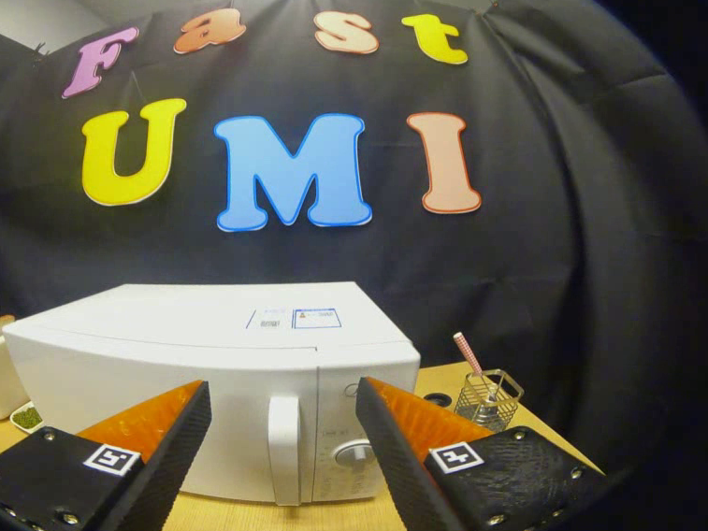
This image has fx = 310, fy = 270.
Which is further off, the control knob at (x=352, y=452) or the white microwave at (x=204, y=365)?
The control knob
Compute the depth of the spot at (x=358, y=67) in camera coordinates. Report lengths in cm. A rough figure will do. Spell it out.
Sixty centimetres
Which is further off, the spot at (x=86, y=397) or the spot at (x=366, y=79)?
The spot at (x=366, y=79)
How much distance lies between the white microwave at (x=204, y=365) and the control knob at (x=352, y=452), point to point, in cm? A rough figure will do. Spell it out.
Fourteen centimetres
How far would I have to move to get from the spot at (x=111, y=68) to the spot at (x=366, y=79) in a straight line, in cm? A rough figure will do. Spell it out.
Seventy-five centimetres
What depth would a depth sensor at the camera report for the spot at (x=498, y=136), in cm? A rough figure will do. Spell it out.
Sixty-four centimetres
